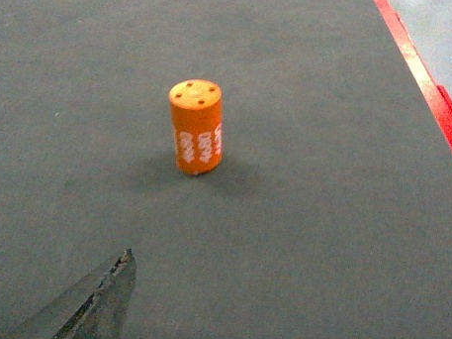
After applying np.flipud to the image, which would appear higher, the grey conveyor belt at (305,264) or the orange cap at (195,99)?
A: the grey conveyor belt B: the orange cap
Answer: A
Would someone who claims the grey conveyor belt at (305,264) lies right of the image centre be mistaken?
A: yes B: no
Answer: B
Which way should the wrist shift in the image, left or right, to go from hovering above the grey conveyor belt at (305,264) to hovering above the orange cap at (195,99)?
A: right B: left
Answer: B
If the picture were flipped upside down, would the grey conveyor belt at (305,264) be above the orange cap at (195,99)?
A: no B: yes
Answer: B
